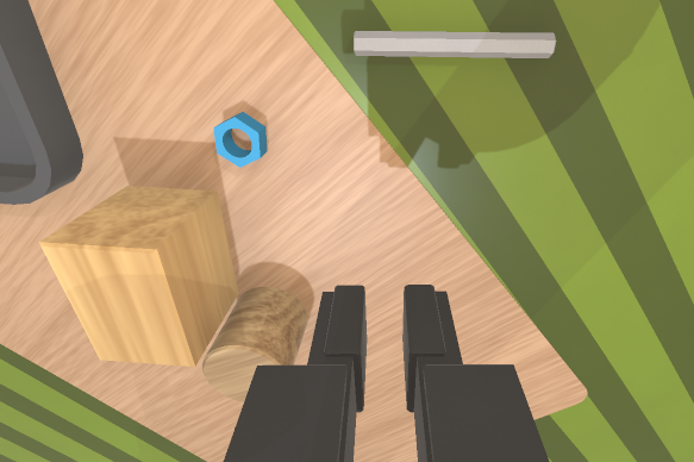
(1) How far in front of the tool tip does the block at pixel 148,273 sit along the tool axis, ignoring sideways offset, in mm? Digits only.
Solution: 27
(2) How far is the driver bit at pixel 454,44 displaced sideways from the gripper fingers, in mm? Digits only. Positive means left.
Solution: -26
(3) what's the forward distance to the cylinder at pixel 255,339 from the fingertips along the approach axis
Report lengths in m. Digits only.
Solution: 0.040
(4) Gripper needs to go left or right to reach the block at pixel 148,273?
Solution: left
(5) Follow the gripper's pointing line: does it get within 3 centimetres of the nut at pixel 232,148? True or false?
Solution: False
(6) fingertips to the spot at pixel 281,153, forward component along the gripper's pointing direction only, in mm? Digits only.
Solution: 80
